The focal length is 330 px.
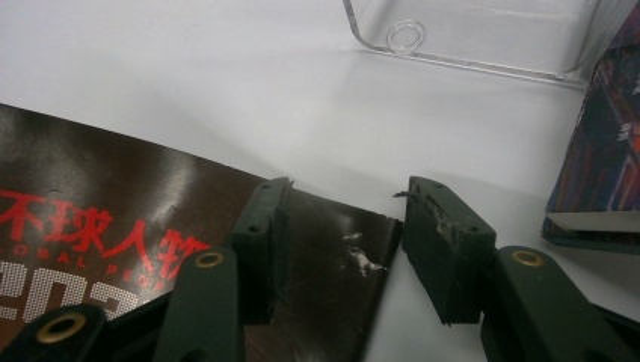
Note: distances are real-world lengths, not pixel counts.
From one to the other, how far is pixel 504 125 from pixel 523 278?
6.7cm

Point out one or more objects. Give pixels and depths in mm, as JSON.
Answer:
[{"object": "dark cover", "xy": [338, 255], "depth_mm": 110}]

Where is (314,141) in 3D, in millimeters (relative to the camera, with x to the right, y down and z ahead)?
(-2, -16, 132)

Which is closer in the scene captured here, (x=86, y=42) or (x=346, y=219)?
(x=346, y=219)

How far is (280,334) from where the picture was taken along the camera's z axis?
107 millimetres

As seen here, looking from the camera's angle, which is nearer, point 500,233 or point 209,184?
point 500,233

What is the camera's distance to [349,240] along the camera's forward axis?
0.362 ft

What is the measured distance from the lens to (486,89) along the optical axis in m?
0.12

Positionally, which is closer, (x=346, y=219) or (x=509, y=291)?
(x=509, y=291)

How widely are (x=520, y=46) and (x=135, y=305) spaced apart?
0.534 feet

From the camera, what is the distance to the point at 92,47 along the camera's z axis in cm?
20.8

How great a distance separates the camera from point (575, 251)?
0.304 ft

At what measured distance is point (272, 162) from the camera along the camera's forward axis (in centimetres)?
13.6

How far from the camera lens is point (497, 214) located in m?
0.10

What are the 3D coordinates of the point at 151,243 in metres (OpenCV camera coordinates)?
(-0.068, 0.025, 0.133)

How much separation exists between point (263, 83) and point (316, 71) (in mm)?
26

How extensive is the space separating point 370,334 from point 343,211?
0.04m

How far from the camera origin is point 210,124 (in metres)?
0.15
